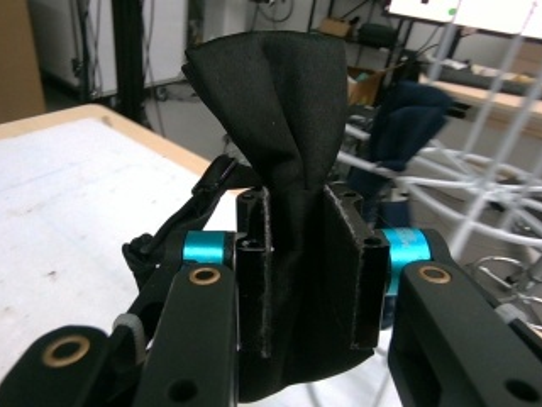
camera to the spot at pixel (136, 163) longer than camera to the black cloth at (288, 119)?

Yes.

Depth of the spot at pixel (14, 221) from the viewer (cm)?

~40.6 cm.

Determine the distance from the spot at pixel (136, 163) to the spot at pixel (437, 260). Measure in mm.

~532 mm.

